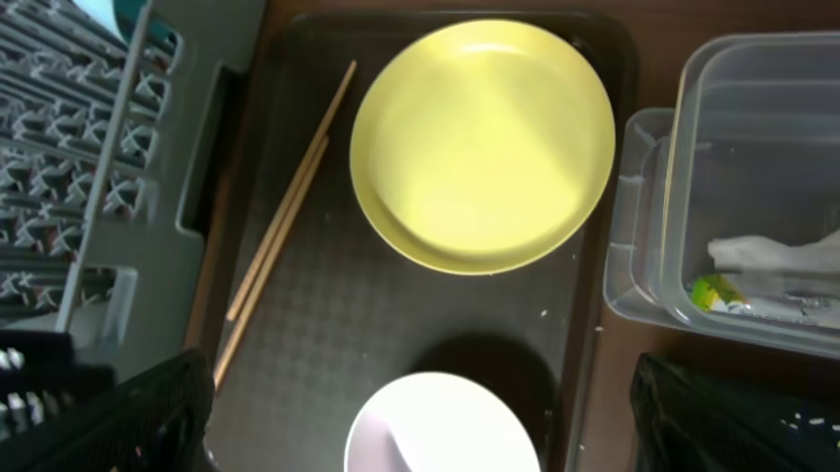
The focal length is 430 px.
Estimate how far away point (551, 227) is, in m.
0.29
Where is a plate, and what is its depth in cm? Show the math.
Position in the image: (482, 143)
Edges: (351, 146), (613, 146)
Span in pixels = 613 - 351 = 262 px
Actual span ≈ 18.7 cm
Depth = focal length × actual span / span in pixels = 430 × 18.7 / 262 = 30.7 cm
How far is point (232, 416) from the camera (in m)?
0.35
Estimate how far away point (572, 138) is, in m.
0.30
